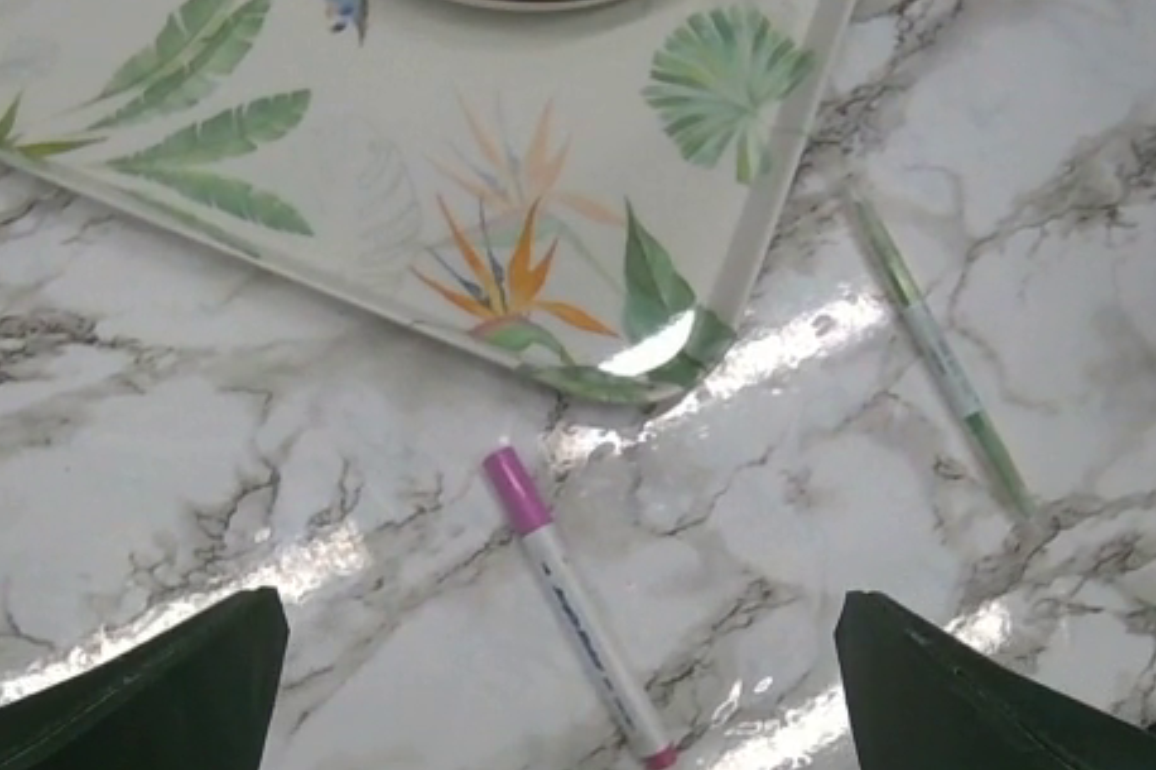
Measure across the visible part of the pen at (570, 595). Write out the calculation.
Actual span: about 12.2 cm
Edge pixels: (493, 452), (663, 768)
Apparent span = sqrt((663 - 493)^2 + (768 - 452)^2) = 359 px
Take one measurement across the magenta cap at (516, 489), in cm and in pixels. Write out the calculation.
Actual span: about 2.9 cm
Edge pixels: (498, 453), (535, 528)
Apparent span = sqrt((535 - 498)^2 + (528 - 453)^2) = 84 px
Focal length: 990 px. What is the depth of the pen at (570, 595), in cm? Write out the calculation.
Distance = focal length * actual span / apparent span = 990 * 12.2 / 359 = 33.6 cm
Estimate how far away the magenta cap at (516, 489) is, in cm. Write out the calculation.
Distance = focal length * actual span / apparent span = 990 * 2.9 / 84 = 34.2 cm
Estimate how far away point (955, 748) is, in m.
0.104
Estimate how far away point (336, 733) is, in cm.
32.7
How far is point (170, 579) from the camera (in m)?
0.325
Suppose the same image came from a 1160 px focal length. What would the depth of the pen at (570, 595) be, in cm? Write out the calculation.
Distance = focal length * actual span / apparent span = 1160 * 12.2 / 359 = 39.4 cm
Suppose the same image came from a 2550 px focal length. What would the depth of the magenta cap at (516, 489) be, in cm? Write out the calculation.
Distance = focal length * actual span / apparent span = 2550 * 2.9 / 84 = 88.0 cm
